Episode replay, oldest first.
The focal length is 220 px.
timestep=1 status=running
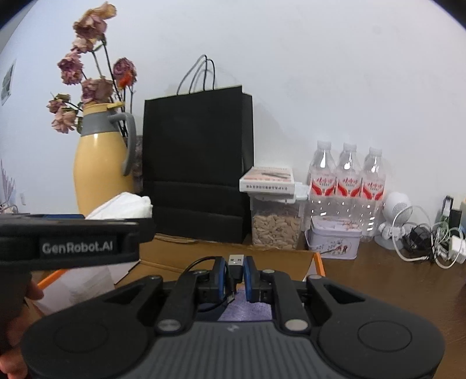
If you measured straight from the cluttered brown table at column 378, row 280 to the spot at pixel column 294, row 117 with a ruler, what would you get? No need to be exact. 39 centimeters.
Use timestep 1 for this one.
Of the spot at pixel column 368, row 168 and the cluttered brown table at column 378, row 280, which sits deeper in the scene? The spot at pixel column 368, row 168.
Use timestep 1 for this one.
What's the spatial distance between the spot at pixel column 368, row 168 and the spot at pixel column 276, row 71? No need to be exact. 31 centimeters.
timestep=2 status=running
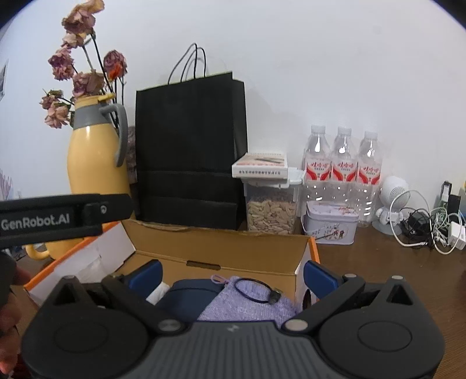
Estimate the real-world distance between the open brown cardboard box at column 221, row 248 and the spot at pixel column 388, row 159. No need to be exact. 45 centimeters.
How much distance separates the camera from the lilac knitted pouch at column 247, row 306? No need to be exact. 19 centimeters.
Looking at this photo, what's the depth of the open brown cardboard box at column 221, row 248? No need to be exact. 32 centimeters.
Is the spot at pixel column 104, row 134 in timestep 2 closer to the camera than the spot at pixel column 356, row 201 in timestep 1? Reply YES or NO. YES.
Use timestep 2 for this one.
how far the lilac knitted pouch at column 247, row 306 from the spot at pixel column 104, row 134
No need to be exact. 40 centimeters.
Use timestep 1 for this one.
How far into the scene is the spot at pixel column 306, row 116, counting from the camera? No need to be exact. 45 centimeters.
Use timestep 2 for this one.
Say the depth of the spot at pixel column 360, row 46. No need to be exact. 34 centimeters.
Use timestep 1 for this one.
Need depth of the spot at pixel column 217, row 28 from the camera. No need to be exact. 42 centimeters.
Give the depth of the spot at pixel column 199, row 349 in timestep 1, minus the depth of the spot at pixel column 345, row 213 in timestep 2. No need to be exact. -33 centimeters.
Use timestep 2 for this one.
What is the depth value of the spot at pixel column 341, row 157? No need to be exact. 42 centimeters.
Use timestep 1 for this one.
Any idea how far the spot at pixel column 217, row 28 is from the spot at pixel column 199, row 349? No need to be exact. 64 centimeters.
